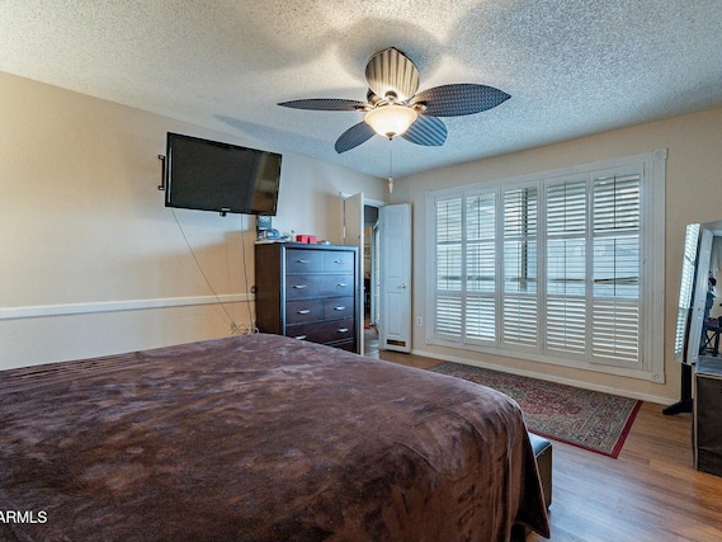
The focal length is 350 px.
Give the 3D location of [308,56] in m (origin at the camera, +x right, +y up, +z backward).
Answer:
(-0.31, 1.29, -2.13)

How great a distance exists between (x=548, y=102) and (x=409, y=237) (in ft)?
8.03

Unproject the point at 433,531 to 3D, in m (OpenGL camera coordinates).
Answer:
(0.19, -0.69, -0.94)

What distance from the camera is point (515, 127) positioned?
10.6ft

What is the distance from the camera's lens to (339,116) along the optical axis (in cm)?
300

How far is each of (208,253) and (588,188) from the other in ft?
12.2

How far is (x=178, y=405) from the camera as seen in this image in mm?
1244

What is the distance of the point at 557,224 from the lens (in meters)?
3.70

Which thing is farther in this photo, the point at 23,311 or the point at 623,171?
the point at 623,171

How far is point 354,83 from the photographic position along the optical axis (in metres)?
2.43

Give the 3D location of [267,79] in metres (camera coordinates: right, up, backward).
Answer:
(-0.64, 1.30, -2.41)

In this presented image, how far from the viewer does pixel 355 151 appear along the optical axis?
3.91 m

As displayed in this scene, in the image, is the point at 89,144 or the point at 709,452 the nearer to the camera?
the point at 709,452

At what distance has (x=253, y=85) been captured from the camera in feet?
8.21

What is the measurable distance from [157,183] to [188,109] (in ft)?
2.16

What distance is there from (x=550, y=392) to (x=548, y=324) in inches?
29.0

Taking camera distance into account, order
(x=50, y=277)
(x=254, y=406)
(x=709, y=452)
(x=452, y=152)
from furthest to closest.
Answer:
(x=452, y=152) → (x=50, y=277) → (x=709, y=452) → (x=254, y=406)

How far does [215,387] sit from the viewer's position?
143 cm

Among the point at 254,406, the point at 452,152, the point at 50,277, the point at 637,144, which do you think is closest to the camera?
the point at 254,406

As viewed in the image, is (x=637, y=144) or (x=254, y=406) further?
(x=637, y=144)

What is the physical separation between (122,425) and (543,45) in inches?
106

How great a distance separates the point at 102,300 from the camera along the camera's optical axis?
8.87 ft

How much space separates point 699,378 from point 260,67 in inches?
129
